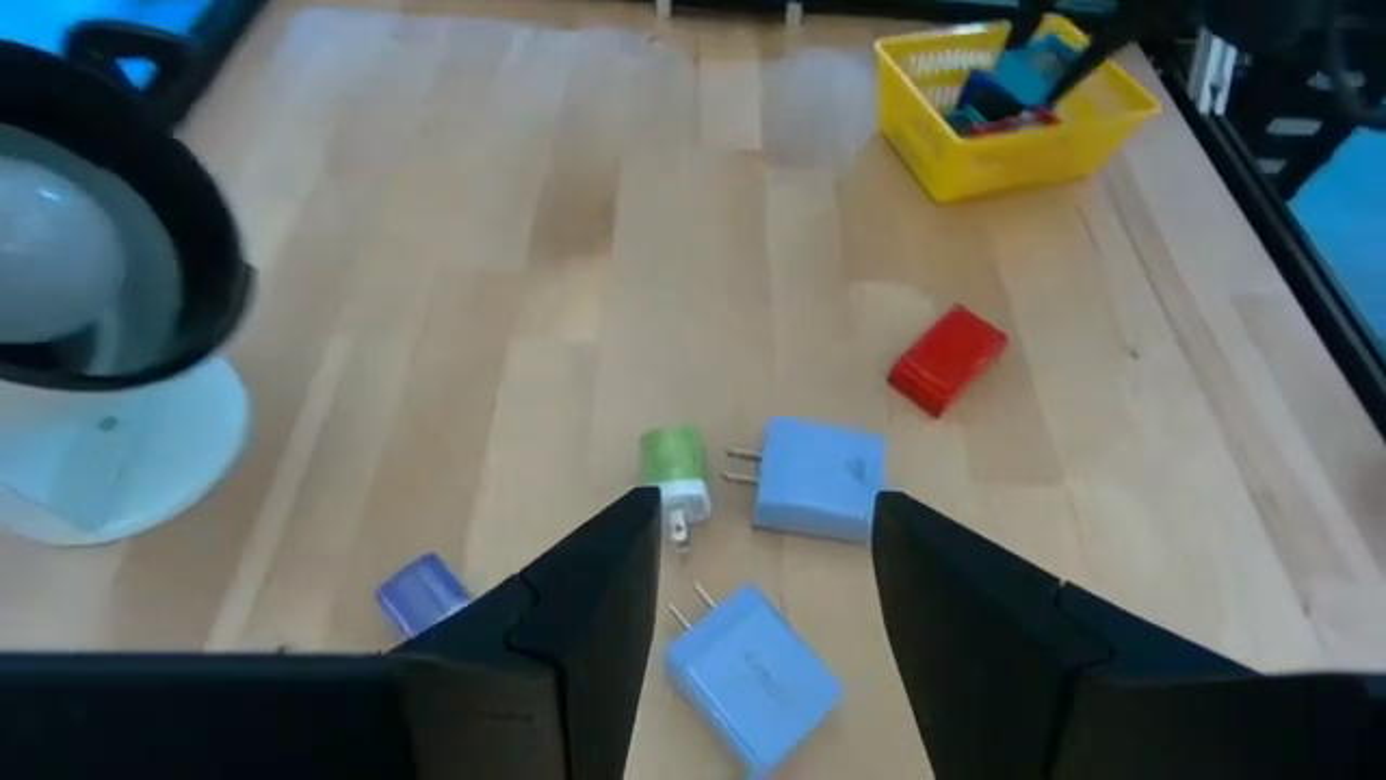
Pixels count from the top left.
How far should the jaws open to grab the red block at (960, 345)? 1.3 in wide.
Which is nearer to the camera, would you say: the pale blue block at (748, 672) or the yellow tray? The pale blue block is closer.
